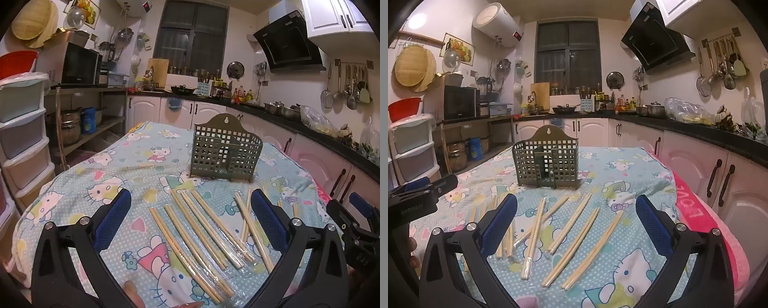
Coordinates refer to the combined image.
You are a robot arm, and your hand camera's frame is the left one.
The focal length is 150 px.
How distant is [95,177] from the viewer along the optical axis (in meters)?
0.29

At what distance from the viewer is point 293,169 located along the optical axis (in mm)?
496

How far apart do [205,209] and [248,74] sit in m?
2.48

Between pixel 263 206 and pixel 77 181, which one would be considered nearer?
pixel 263 206

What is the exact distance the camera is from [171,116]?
176.3 centimetres

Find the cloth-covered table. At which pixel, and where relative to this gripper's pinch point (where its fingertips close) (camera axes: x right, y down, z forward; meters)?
(95, 171), offset (-0.234, 0.015, 0.177)

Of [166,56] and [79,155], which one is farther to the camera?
[166,56]

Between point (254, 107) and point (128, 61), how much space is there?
174.0 centimetres

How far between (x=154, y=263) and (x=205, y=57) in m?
2.58

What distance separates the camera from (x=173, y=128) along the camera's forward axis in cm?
77.8

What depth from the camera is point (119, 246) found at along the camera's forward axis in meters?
0.16

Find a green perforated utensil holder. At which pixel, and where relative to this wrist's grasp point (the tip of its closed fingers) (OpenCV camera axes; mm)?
[225, 152], offset (92, -33, 231)

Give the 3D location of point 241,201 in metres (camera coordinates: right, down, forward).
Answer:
(0.108, 0.105, 0.279)

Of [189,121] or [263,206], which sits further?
[189,121]

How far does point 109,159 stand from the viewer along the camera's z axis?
0.37 m

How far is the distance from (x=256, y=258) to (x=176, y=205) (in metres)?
0.17

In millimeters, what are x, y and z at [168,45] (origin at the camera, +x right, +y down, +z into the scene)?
(-373, -1811, 2000)

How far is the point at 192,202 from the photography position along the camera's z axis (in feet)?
0.91

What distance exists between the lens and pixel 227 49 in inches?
76.82
